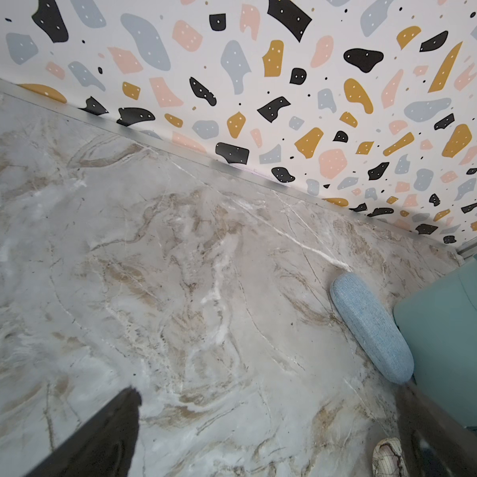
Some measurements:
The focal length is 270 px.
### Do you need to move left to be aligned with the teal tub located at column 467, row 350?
nope

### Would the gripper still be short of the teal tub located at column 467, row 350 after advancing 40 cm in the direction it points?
nope

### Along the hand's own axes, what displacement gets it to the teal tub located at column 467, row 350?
24.8 cm right / 16.6 cm down / 17.8 cm forward

